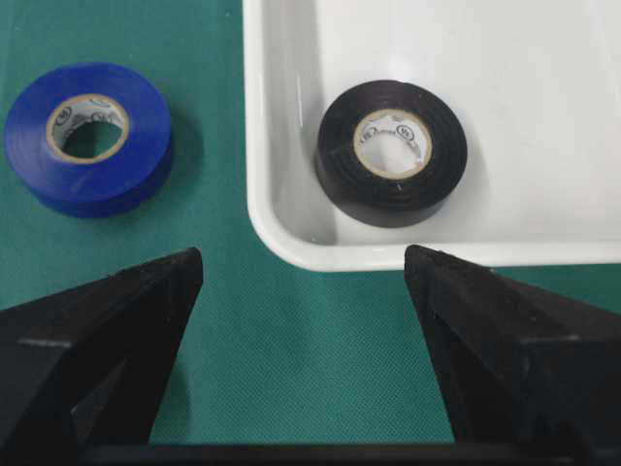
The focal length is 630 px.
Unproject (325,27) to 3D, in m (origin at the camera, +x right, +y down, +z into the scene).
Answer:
(0.011, -0.117, 0.342)

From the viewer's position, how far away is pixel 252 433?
0.259 meters

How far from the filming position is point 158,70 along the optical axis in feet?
1.064

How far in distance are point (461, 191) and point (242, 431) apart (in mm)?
154

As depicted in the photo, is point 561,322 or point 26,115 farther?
point 26,115

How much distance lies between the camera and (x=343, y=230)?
296mm

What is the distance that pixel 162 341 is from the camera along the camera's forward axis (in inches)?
5.20

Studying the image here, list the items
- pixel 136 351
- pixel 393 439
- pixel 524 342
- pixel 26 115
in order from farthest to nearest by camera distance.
pixel 26 115
pixel 393 439
pixel 136 351
pixel 524 342

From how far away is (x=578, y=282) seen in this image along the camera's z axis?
296mm

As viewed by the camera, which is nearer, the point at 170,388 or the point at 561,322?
the point at 561,322

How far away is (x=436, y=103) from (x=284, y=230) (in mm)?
109

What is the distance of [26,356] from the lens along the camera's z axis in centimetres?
8.5

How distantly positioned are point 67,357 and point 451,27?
1.031 feet

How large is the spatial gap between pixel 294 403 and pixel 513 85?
20.3cm

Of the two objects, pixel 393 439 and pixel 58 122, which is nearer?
pixel 393 439

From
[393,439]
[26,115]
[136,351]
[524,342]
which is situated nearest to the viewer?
[524,342]

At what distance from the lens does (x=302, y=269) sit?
0.944 ft

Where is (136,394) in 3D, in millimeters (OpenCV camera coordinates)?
(-33, 30, 123)

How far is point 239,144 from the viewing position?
311mm

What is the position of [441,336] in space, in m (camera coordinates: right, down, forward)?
(0.028, 0.020, 0.131)

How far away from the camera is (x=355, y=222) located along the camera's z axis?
0.978ft

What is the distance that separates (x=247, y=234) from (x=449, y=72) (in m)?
0.143

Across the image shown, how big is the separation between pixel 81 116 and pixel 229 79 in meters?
0.076
